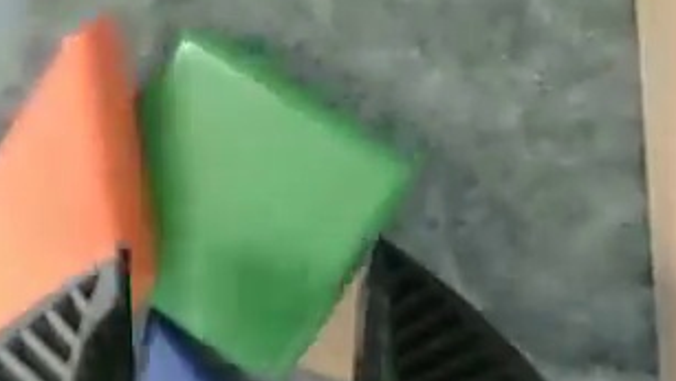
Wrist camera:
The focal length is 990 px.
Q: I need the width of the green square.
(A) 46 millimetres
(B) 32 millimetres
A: B
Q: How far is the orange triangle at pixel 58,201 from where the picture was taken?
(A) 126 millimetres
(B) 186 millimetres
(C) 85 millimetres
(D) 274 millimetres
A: A
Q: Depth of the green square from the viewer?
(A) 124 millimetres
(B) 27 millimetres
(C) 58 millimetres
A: A
